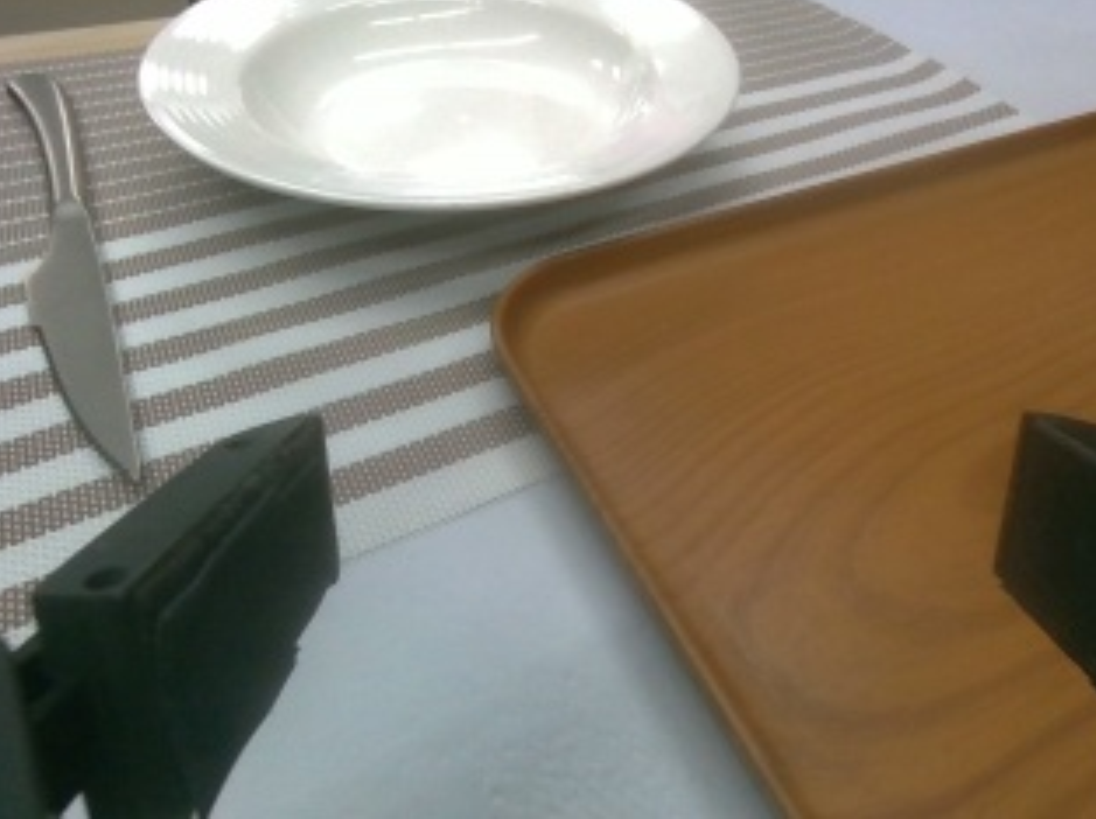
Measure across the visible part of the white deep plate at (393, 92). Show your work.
Actual size ~ 19.7 cm
Edges: (141, 94), (733, 94)
Apparent size = 733 - 141 = 592 px
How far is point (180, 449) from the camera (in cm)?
19.2
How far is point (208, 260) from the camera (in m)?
0.242
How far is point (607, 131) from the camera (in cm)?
29.1
